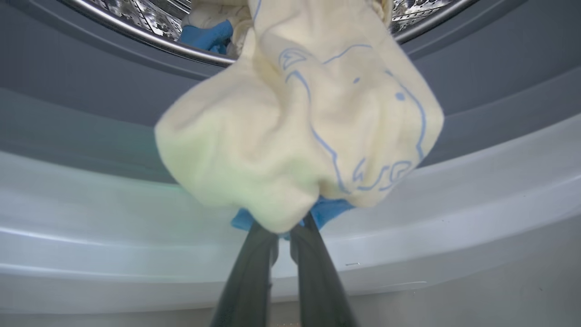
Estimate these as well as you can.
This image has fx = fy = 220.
Q: How do the point at (x=436, y=298) and the point at (x=528, y=265) compare, which is closer to the camera?
A: the point at (x=436, y=298)
Q: Depth estimate for the point at (x=491, y=284), please. Roughly is fine.
A: 39 cm
Q: Distance between the point at (x=491, y=284) and the point at (x=397, y=305) please
Roughly is fine.
A: 20 cm
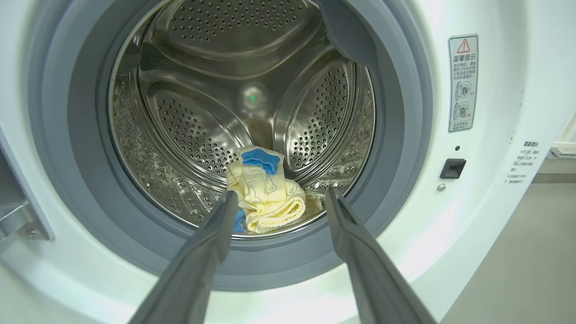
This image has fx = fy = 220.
Q: How do the clothes located at (x=266, y=197) and the grey seal located at (x=395, y=134) compare, which is closer to the camera?
A: the grey seal
Q: Depth estimate for the point at (x=201, y=99), please. Roughly is fine.
A: 46 cm
Q: Distance between the clothes located at (x=266, y=197) and the drum located at (x=203, y=126) please
Roughly is fine.
A: 22 cm
